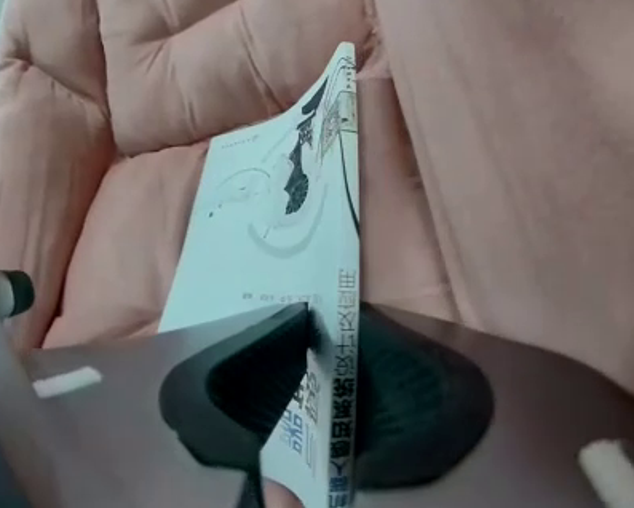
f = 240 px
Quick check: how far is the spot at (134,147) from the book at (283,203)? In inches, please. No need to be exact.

About 9 in.

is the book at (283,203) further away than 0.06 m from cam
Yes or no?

Yes.

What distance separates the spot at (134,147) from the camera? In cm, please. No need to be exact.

About 24 cm.

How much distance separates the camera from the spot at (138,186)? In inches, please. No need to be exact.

About 9 in.

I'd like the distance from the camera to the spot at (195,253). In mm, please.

About 189 mm.

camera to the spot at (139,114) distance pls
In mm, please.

About 216 mm.

